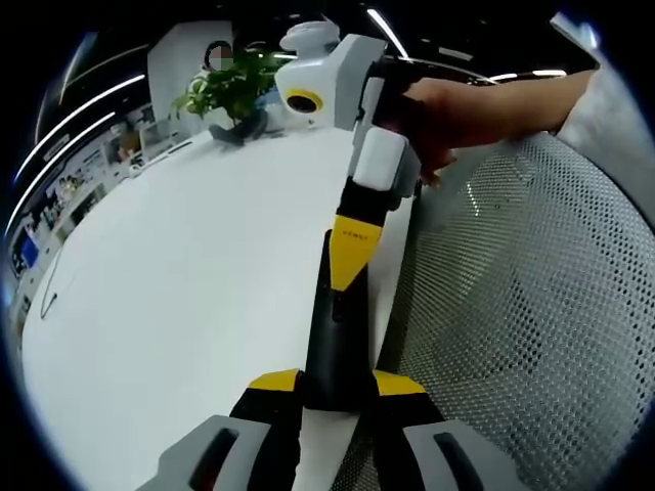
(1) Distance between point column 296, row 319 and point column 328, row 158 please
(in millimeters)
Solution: 312
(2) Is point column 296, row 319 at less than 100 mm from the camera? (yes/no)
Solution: No
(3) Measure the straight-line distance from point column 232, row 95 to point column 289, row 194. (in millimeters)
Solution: 494
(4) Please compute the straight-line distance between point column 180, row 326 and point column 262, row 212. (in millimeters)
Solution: 162
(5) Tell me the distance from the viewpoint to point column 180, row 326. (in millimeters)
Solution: 144
